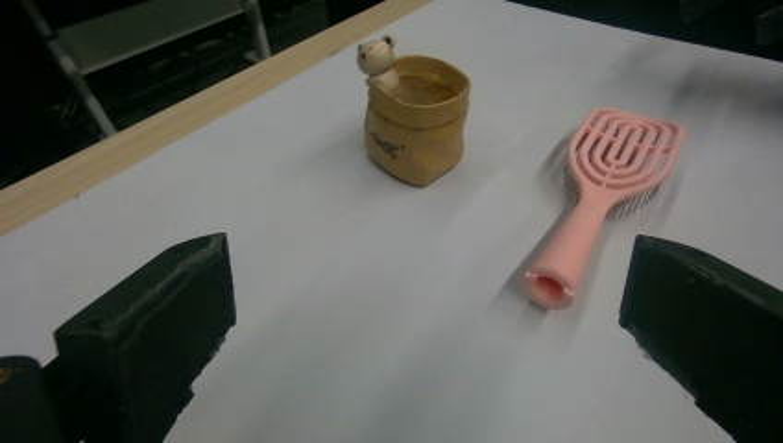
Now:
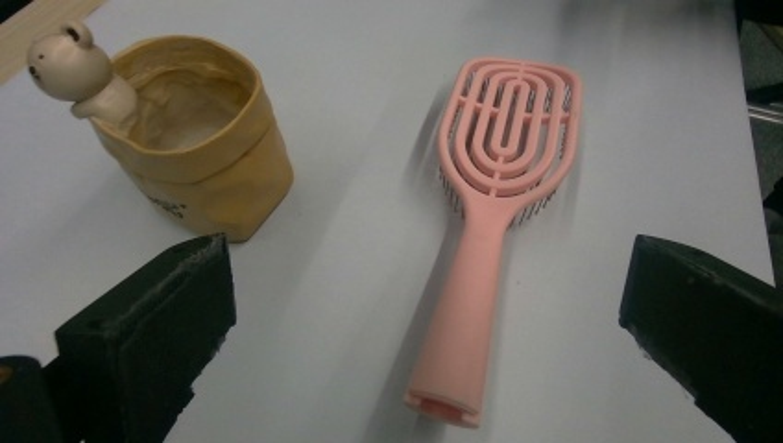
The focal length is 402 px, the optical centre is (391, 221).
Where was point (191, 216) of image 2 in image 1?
[401, 157]
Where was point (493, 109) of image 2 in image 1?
[612, 138]
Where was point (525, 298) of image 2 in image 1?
[616, 262]
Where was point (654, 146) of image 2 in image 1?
[745, 194]
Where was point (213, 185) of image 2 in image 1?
[427, 135]
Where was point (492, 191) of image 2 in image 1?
[602, 183]
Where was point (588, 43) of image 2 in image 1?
[698, 119]
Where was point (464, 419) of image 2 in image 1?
[564, 292]
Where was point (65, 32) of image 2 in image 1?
[385, 39]
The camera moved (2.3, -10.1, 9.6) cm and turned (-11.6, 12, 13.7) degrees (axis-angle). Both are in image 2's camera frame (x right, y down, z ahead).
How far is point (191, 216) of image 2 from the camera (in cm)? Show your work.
Same point in image 1: (401, 157)
Lens distortion: small
Corrected for the turn = (401, 157) rotated by (11.6, -12, -13.7) degrees = (288, 78)
Shift in y = 78 - 216 = -138 px
Pixels from centre = 78 - 221 = -143 px
Depth = (focal length * move down - pixels from centre * move ahead) / shift = (402 * (-10.1) - (-143) * 9.6) / (-138) = (-4060.2 - (-1372.8)) / (-138) = -2687.4 / (-138) = 19.5 cm
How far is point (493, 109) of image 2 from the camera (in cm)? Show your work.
Same point in image 1: (612, 138)
Lens distortion: small
Corrected for the turn = (612, 138) rotated by (11.6, -12, -13.7) degrees = (490, 19)
Shift in y = 19 - 109 = -90 px
Pixels from centre = 19 - 221 = -202 px
Depth = (focal length * move down - pixels from centre * move ahead) / shift = (402 * (-10.1) - (-202) * 9.6) / (-90) = (-4060.2 - (-1939.2)) / (-90) = -2121 / (-90) = 23.6 cm
